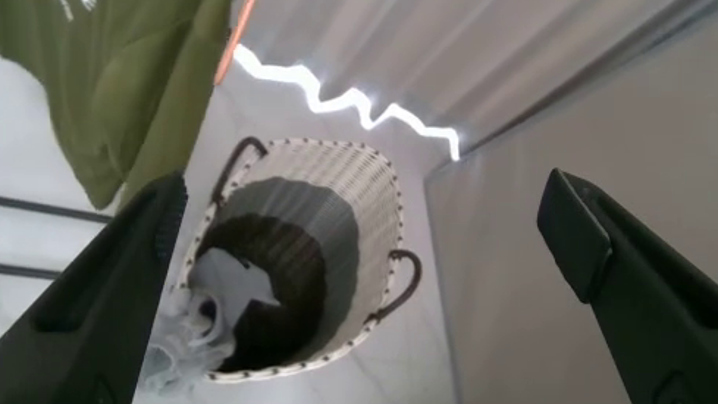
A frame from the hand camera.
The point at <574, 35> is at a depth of 1.26 m.
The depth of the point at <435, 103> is 1.58 m.
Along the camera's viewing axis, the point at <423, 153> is 1.68 m out.
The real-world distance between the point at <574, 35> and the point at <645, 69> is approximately 0.20 m.
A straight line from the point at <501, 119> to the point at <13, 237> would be 1.36 m long.
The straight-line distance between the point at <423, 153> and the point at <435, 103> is 0.19 m.
